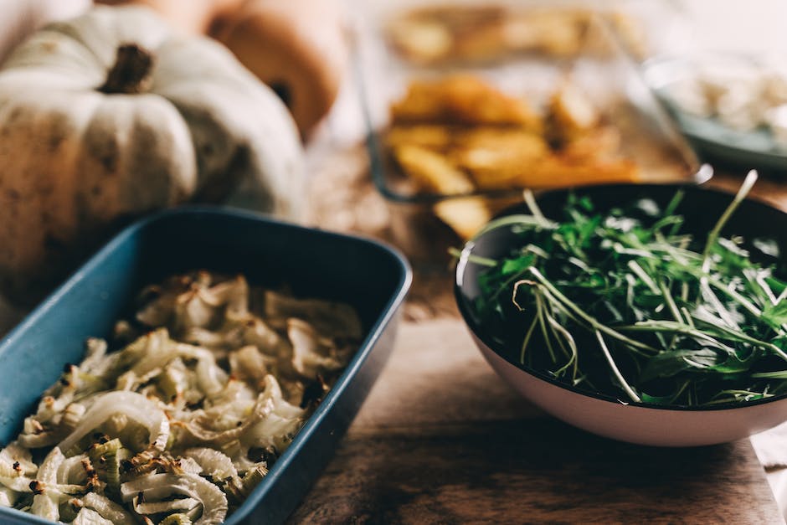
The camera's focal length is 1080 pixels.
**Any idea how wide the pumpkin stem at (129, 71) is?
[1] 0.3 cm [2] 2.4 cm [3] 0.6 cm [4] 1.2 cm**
[2]

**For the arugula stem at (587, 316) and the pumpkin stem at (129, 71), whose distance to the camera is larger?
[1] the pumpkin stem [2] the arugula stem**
[1]

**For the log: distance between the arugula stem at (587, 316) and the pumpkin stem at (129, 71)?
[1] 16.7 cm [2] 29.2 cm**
[2]

